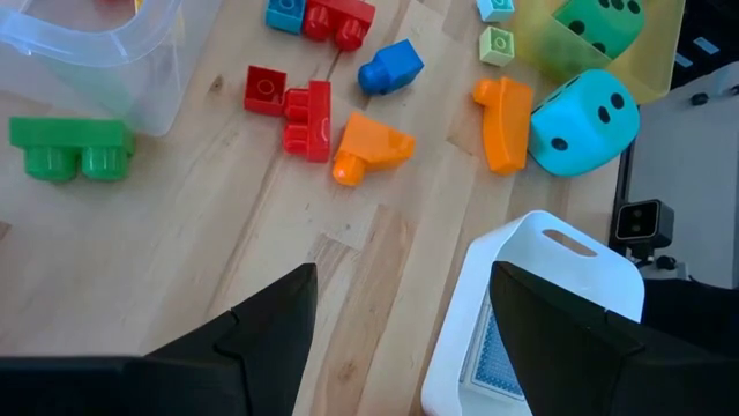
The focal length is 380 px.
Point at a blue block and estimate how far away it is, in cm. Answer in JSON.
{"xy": [388, 67], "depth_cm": 34.4}
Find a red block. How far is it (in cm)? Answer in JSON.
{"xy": [307, 119], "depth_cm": 32.3}
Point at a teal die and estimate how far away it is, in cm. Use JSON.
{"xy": [583, 121], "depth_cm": 35.1}
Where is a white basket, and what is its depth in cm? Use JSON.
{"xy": [530, 245], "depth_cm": 35.4}
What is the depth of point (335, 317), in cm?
31.4
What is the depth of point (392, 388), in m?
0.32
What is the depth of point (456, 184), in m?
0.38
